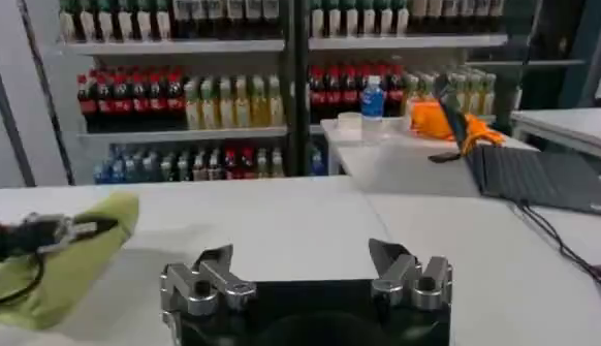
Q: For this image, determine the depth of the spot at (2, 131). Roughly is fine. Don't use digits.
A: Six feet.
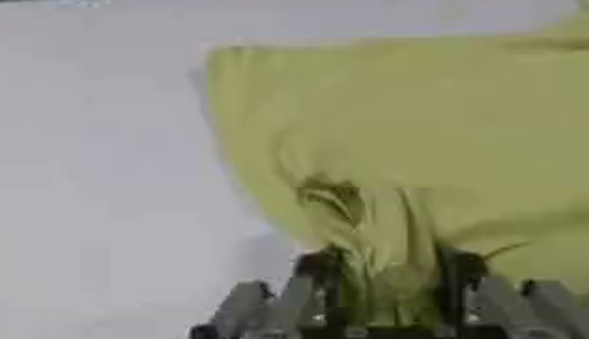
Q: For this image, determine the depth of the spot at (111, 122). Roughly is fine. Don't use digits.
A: One foot.
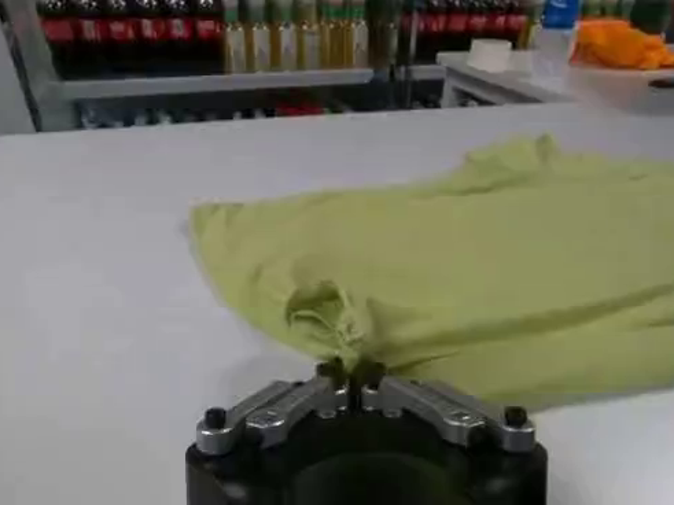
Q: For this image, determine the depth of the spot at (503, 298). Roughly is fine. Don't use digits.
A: One foot.
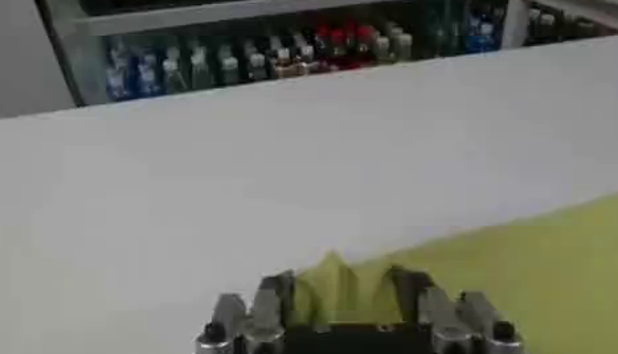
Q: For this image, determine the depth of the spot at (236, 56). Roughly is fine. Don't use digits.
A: Four feet.
